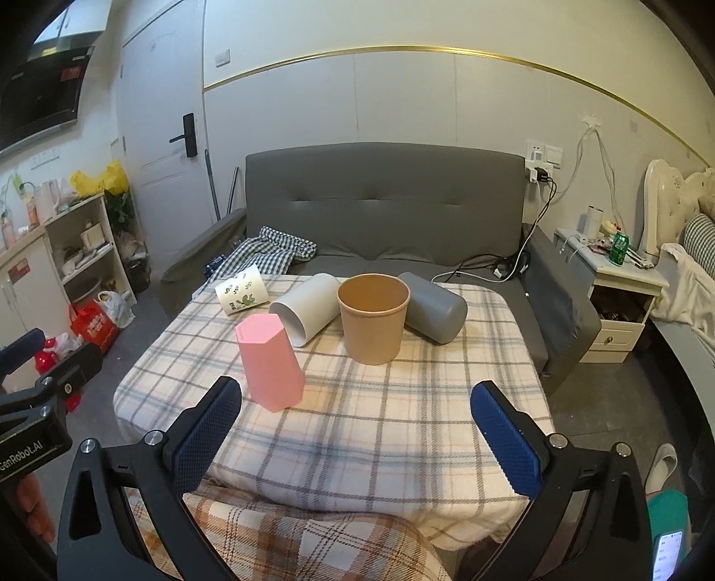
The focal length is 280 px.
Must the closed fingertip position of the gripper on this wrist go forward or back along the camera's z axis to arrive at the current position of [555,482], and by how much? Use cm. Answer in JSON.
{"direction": "back", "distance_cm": 8.4}

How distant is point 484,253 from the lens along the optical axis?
0.954 meters

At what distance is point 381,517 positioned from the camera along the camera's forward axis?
0.175 metres

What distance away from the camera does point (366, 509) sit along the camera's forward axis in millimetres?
186

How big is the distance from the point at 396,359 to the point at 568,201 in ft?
3.733

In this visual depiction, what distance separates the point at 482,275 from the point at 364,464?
0.852 m

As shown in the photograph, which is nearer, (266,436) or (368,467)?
(368,467)

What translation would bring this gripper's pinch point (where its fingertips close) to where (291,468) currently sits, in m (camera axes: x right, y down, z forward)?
(-0.064, 0.123, 0.093)

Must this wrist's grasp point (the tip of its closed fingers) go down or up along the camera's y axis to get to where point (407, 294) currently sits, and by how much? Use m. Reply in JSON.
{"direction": "up", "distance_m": 0.044}

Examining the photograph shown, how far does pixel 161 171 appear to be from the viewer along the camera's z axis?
4.062 feet

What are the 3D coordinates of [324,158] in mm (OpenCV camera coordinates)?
(-129, -550, 961)

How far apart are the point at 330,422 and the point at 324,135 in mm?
1094

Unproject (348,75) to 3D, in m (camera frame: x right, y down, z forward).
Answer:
(-0.035, -0.895, 0.824)

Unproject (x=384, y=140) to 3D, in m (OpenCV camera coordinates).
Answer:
(0.109, -0.635, 0.955)

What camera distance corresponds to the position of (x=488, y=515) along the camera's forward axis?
172 mm

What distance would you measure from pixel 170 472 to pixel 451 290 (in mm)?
488

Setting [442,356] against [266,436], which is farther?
[442,356]

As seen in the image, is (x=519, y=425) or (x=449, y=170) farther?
(x=449, y=170)

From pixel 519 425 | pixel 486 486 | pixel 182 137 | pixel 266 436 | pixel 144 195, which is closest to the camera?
pixel 519 425

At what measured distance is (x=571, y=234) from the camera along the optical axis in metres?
0.883

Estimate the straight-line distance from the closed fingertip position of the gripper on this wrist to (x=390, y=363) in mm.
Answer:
220

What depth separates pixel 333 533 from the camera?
145 millimetres

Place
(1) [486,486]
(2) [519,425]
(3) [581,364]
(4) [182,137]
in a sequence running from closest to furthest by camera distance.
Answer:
(2) [519,425] → (1) [486,486] → (3) [581,364] → (4) [182,137]

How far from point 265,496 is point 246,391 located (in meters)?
0.135

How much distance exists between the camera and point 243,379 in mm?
320

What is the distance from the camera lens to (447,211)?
3.051 ft

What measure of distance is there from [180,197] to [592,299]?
6.922 feet
